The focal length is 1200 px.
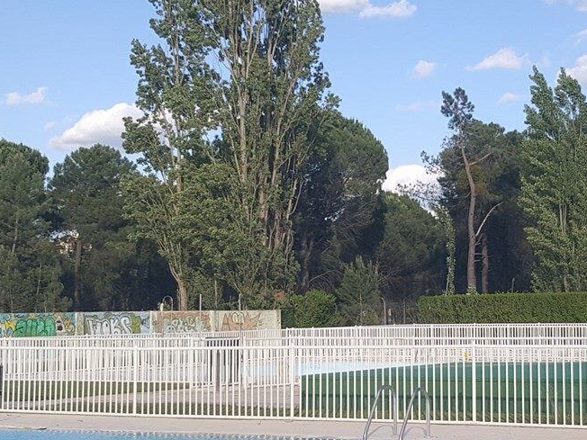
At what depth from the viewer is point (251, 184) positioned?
4304 cm

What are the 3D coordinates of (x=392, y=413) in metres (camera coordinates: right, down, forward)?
(1.42, 2.76, 17.13)

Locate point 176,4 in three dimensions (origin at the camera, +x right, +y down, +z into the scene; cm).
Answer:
(-407, -769, 4404)

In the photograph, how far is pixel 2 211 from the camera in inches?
2596

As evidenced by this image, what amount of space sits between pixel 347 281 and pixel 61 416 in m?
34.3

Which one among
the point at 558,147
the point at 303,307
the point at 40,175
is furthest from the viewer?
the point at 40,175

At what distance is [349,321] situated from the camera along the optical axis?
48.7 meters

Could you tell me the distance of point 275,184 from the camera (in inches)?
1728

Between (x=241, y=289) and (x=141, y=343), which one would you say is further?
(x=241, y=289)

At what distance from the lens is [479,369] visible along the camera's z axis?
907 inches

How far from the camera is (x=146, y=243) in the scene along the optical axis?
202 ft

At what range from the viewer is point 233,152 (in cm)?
4378

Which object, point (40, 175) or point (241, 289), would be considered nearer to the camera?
point (241, 289)

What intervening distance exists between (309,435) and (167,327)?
21.3 meters

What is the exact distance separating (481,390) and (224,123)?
2508 centimetres

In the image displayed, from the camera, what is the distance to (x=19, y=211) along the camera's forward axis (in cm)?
6574

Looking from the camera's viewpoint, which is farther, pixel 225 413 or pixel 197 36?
pixel 197 36

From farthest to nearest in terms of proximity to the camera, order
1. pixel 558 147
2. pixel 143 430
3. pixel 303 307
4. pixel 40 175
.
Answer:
pixel 40 175 → pixel 558 147 → pixel 303 307 → pixel 143 430

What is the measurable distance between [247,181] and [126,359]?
816 inches

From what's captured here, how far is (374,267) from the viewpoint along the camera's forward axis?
6210 cm

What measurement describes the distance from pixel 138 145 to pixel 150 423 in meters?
25.9

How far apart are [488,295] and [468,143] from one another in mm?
23330

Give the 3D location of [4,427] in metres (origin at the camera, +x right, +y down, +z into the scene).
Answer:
(-4.36, 3.18, 19.30)
